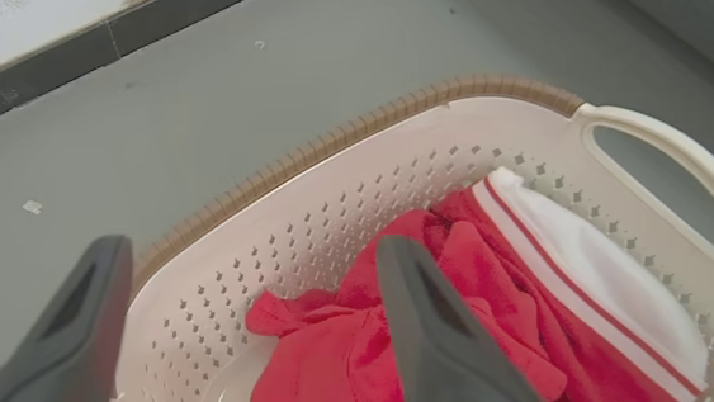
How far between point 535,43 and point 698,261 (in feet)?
0.97

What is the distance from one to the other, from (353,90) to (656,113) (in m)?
0.24

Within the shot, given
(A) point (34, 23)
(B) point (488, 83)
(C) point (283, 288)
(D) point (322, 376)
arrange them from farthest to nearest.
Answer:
(A) point (34, 23) → (C) point (283, 288) → (B) point (488, 83) → (D) point (322, 376)

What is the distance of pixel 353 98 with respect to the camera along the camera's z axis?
522 mm

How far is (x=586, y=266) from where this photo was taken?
349 mm

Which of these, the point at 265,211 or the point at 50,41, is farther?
the point at 50,41

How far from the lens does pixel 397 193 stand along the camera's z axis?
379 millimetres

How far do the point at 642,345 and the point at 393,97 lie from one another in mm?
276

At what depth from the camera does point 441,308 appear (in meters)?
0.09

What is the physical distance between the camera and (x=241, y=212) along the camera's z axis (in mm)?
309

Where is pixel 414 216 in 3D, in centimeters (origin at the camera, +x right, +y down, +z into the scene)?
(3.3, 0.9, 38.1)

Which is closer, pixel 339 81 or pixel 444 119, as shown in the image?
pixel 444 119

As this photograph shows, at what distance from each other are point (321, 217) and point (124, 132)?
0.23 m

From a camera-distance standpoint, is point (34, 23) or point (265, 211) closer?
point (265, 211)

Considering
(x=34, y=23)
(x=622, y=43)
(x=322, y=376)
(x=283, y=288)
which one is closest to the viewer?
(x=322, y=376)

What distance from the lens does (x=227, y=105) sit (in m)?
0.51

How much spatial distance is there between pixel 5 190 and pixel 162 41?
0.19 metres

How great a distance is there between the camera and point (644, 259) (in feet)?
1.12

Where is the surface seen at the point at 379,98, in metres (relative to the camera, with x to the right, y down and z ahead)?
(0.019, -0.086, 0.524)

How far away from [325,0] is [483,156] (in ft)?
0.93

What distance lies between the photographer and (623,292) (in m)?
0.34

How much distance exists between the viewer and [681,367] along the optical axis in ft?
1.04

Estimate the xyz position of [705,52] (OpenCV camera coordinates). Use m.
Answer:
(0.266, -0.115, 0.504)
